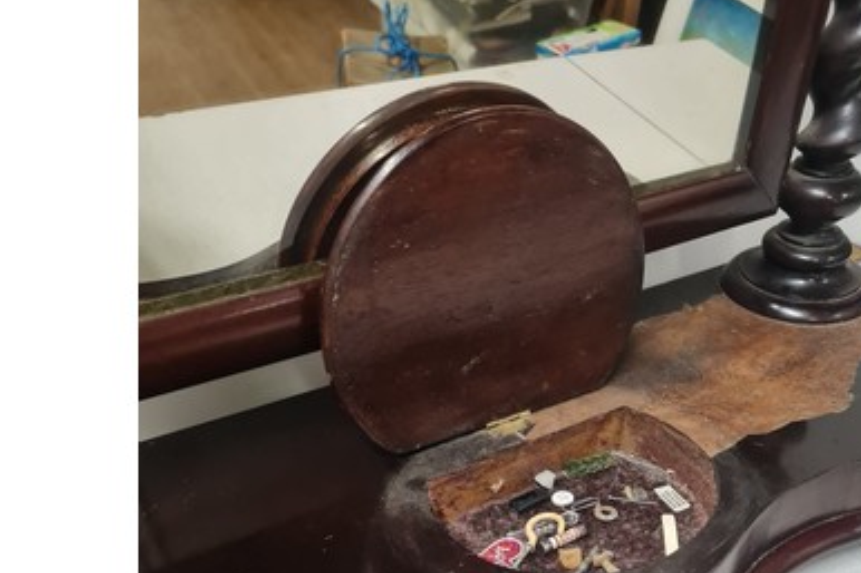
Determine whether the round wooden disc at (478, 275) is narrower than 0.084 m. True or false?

False

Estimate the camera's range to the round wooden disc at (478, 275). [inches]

Roughly 30.6 in from the viewpoint.

